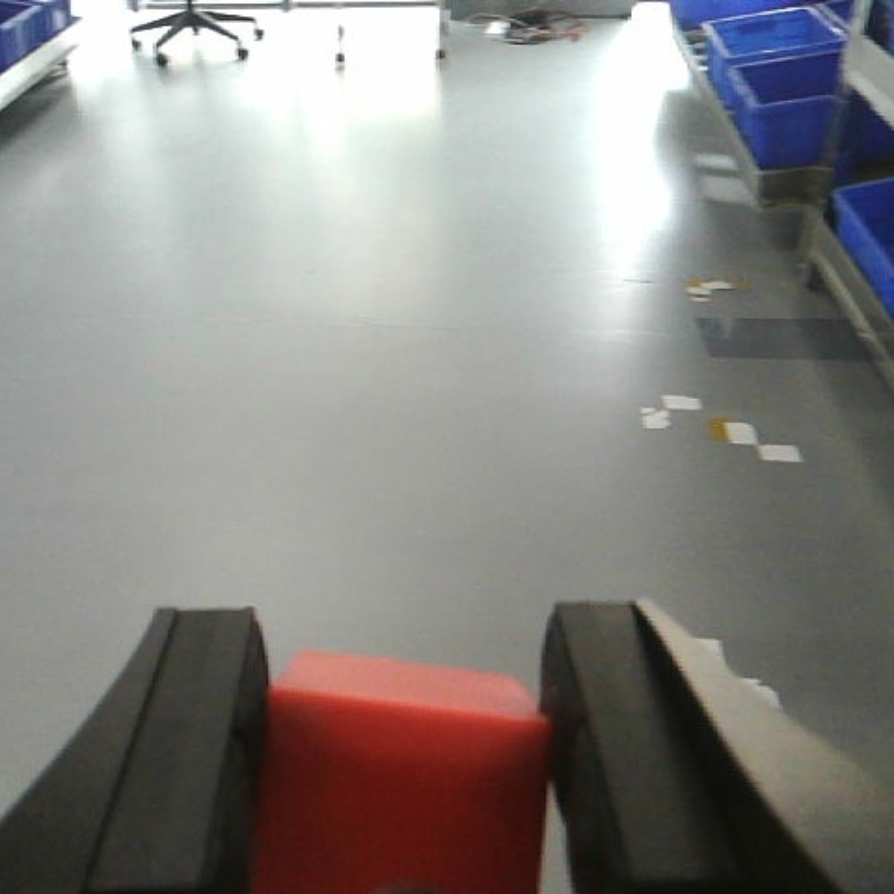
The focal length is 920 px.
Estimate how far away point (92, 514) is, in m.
1.661
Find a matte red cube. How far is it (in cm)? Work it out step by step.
Location: (403, 768)
Endpoints: (263, 771), (544, 791)
Size in pixels = √((544 - 263)² + (791 - 771)²) = 282 px
Real size ≈ 3.2 cm
Depth = focal length × real size / size in pixels = 920 × 3.2 / 282 = 10.4 cm
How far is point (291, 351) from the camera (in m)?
2.091
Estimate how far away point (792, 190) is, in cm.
227.3
